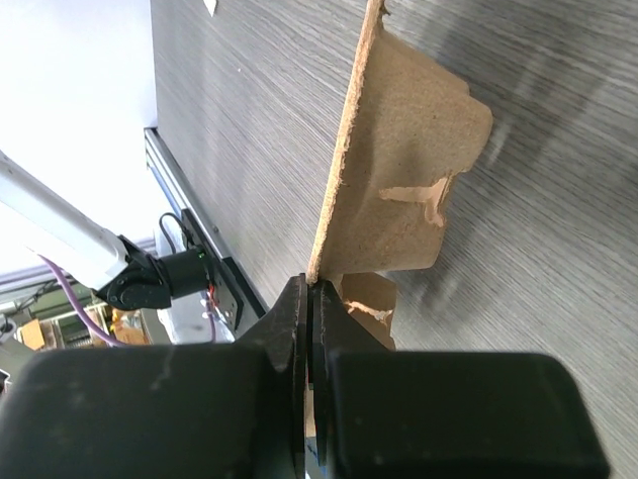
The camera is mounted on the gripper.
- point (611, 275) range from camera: 15 cm.
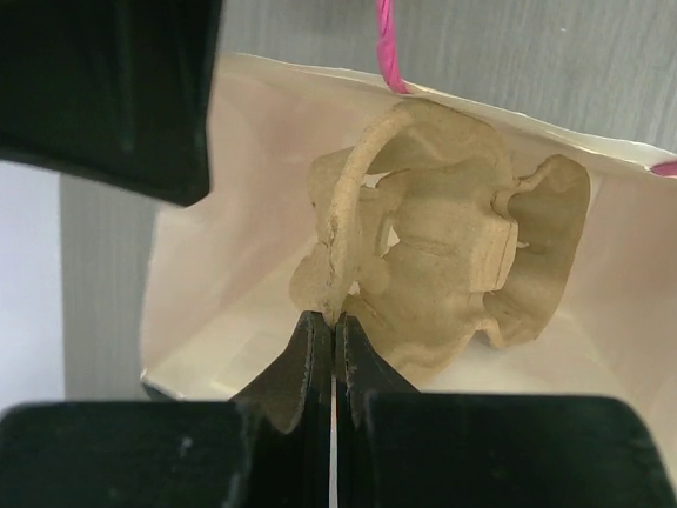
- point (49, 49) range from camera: 9 cm.
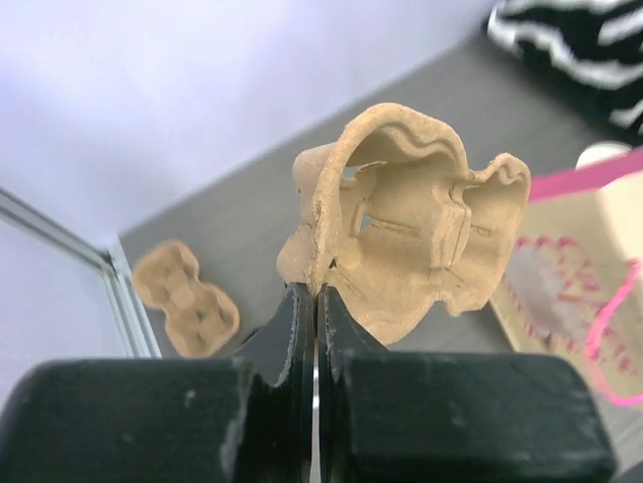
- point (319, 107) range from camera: 75 cm.
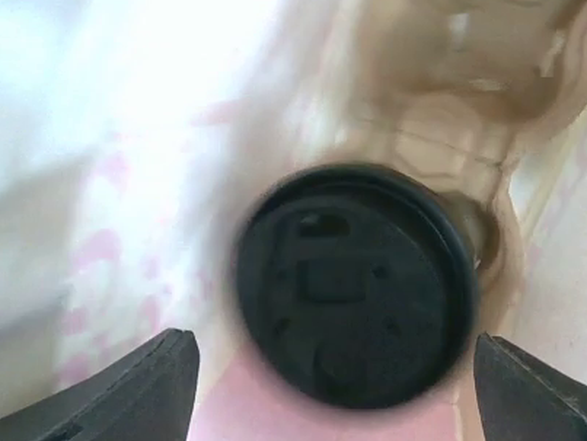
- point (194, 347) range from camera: 15 cm.
